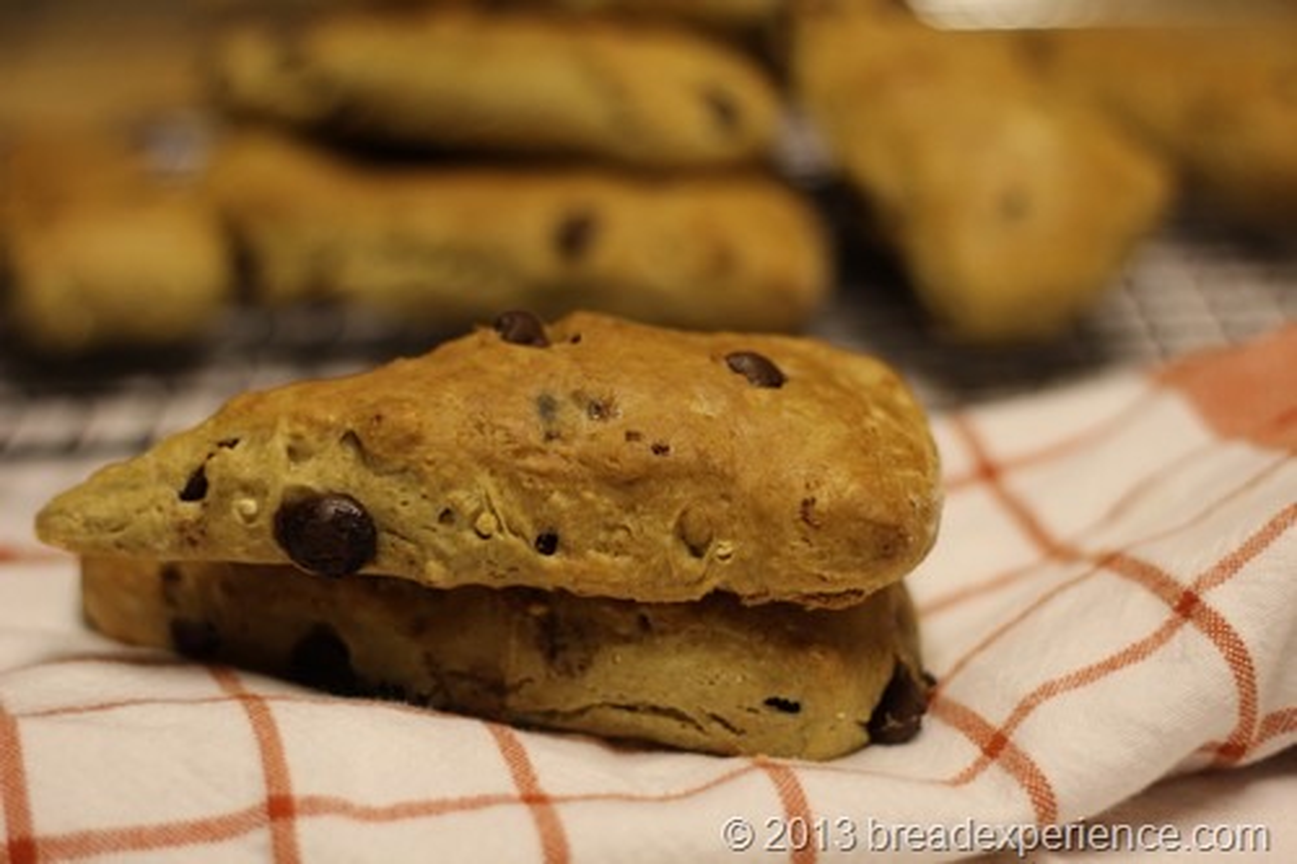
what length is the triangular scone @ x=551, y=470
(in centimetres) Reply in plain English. I make the triangular scone @ x=551, y=470 about 9.5cm.
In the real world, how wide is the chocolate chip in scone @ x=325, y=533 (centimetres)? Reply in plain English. That'd be about 1.1cm.
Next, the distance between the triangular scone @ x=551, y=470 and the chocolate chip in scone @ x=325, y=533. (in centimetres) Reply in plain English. Roughly 2.5cm in a straight line.
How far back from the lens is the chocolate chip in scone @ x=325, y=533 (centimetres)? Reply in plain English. Maybe 23.3cm.
